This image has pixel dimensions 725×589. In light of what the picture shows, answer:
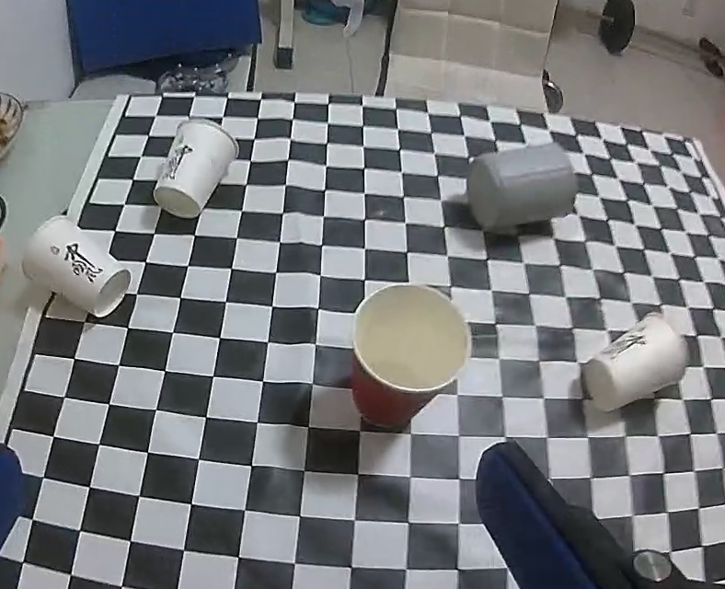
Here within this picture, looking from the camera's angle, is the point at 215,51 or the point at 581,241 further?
the point at 215,51

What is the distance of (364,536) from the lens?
430 mm

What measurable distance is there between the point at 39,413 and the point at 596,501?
0.516 meters

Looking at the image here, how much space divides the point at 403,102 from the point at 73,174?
1.443ft

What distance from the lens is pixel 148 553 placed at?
0.394 metres

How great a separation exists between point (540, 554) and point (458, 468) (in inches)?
15.72

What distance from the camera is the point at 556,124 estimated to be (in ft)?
2.486

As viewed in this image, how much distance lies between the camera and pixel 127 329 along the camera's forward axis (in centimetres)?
50.2

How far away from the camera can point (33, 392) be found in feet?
1.480

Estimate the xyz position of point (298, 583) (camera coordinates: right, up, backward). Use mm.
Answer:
(-41, -226, -402)

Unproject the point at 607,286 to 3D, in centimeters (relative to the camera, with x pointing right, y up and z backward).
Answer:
(28.3, 0.7, -60.5)

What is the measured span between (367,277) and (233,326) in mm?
143

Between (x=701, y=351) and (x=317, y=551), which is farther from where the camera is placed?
(x=701, y=351)

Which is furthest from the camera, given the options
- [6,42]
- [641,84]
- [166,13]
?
[641,84]

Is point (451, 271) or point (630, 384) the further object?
point (451, 271)

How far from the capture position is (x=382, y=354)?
0.411 meters

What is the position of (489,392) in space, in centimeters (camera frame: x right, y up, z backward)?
(12.0, -9.0, -51.7)

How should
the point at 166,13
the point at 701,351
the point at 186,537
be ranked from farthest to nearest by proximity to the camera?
the point at 166,13, the point at 701,351, the point at 186,537

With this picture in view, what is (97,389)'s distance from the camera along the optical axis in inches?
18.30

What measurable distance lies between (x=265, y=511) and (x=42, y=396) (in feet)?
0.754

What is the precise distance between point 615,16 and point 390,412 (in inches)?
102.67

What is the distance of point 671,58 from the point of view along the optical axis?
2501 millimetres

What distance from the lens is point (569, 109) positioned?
2023 millimetres
